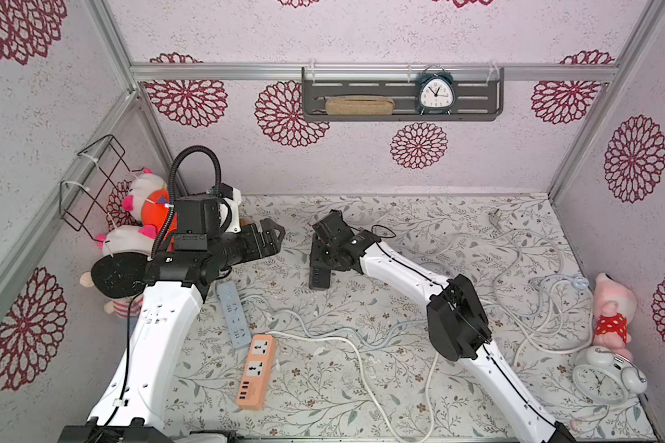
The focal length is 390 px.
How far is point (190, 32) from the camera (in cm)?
88.8
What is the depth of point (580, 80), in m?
0.995
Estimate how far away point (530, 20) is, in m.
0.875
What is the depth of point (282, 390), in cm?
85.8
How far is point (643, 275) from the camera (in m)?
0.914
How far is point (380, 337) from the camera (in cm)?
93.6
